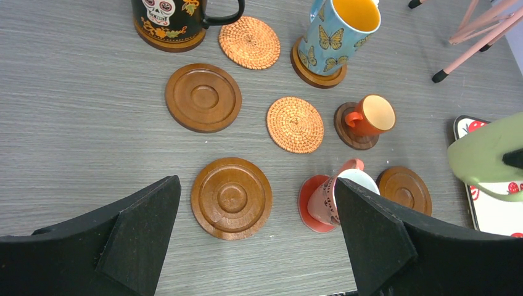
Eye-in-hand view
Relative to the orange cup, is a rightward gripper move in the camera view a move toward or away from it?
toward
Is the strip of image to the left of the orange cup narrower than the strip to its right?
no
